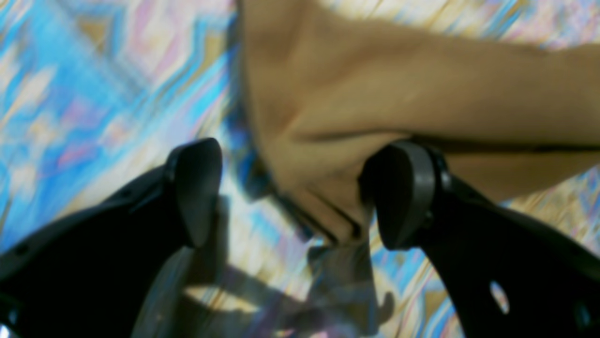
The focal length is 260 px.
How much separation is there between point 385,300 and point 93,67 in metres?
0.151

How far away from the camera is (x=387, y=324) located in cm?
12.6

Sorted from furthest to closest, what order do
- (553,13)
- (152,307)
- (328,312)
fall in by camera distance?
(553,13) → (328,312) → (152,307)

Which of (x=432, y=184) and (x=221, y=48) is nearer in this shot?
(x=432, y=184)

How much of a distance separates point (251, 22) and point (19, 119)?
80 millimetres

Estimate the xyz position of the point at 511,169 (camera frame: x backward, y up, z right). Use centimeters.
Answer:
(-12.7, 0.1, 10.4)

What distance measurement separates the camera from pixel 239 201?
0.098 m

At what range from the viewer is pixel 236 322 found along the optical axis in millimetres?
100

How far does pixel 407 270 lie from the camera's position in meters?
0.129

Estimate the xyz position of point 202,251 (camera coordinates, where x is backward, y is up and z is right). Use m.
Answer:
(-0.096, -0.030, -0.039)

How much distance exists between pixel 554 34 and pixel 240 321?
0.805ft

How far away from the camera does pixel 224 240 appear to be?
9.9 cm

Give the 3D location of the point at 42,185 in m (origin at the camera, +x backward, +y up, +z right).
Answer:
(-0.078, -0.004, -0.082)

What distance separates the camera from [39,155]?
0.254 feet

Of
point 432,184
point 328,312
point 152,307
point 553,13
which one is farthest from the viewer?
point 553,13

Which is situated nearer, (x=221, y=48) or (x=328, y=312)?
(x=221, y=48)

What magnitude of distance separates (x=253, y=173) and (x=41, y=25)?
78 millimetres

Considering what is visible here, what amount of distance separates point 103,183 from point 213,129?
0.130 ft

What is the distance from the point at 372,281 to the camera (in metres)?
0.122

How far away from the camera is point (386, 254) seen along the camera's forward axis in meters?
0.124

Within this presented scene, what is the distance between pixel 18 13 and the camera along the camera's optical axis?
0.239ft

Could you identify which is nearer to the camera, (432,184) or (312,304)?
(432,184)

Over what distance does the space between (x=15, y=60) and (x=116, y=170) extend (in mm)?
42
